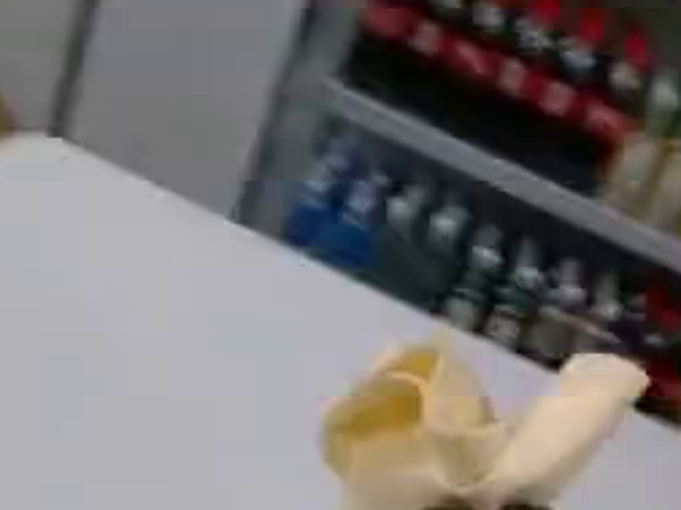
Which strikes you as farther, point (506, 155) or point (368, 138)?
point (368, 138)

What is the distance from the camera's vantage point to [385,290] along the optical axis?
144.1 cm

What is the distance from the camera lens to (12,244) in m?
0.530

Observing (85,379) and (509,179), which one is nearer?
(85,379)

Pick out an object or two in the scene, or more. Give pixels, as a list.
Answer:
- clothes (444,433)

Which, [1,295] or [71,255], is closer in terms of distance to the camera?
[1,295]

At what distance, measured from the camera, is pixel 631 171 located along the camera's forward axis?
1303mm

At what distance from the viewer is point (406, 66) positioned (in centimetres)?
135.3

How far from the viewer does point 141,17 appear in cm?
202.6

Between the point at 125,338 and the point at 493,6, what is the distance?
96.4cm

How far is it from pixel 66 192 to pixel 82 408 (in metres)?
0.217

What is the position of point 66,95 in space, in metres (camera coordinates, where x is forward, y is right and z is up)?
(2.125, -0.617, 0.360)

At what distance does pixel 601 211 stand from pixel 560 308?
6.81 inches

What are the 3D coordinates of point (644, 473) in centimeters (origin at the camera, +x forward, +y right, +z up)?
(55.0, 19.5, -14.0)

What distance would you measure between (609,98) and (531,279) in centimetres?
30.1

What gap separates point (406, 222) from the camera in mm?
1379

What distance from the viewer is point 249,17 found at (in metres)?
1.967

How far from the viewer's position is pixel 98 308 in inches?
19.80
